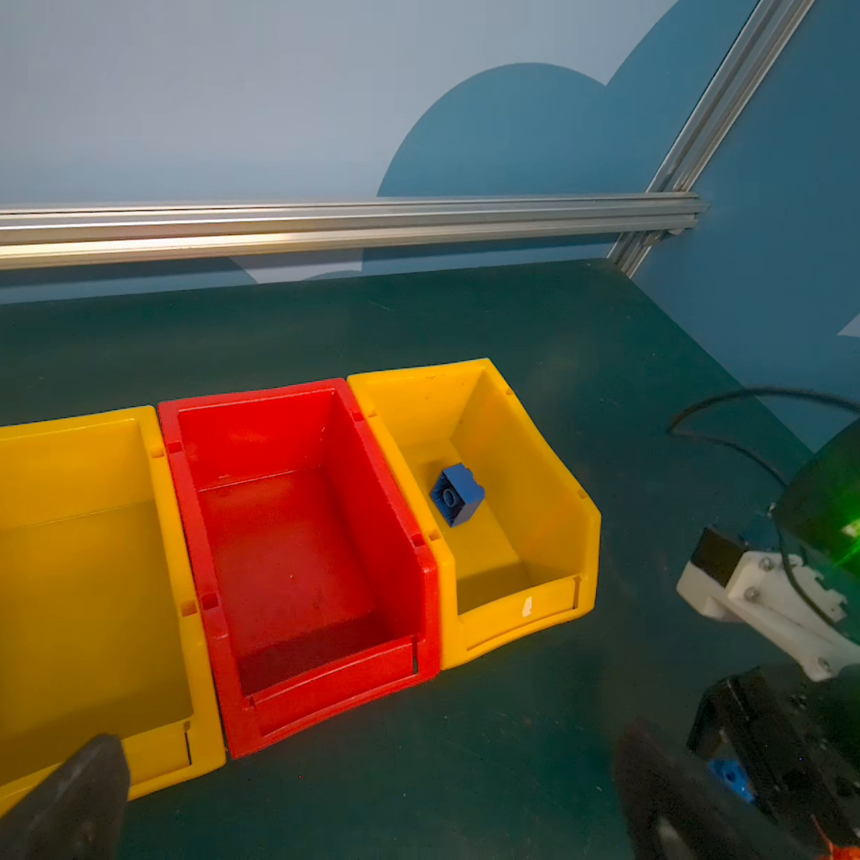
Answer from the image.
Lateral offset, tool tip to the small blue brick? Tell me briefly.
73 mm to the right, roughly.

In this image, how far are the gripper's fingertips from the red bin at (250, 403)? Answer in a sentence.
I'd put it at 233 mm.

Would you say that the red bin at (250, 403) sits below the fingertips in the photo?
No.

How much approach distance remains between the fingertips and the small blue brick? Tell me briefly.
Something like 242 mm.

